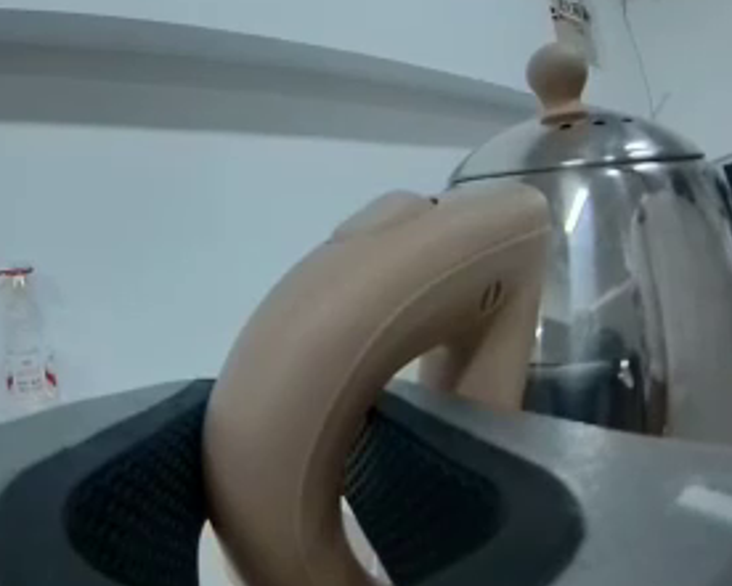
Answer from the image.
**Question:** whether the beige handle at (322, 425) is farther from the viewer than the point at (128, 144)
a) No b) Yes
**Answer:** a

